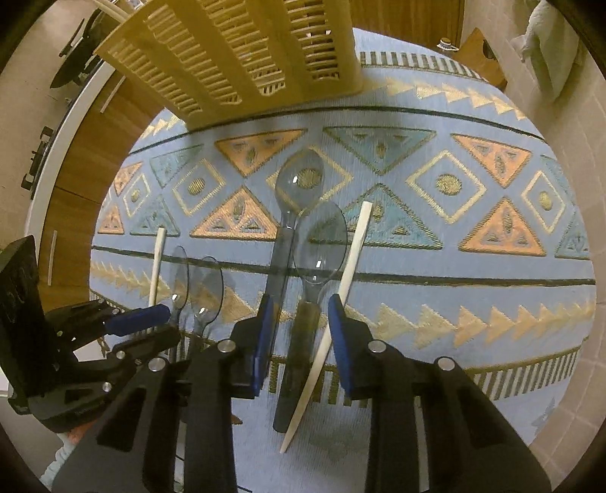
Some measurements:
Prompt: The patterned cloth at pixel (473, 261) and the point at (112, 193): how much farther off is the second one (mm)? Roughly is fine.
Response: 115mm

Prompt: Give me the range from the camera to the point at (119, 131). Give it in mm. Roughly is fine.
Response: 465mm

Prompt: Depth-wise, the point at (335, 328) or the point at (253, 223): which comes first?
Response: The point at (335, 328)

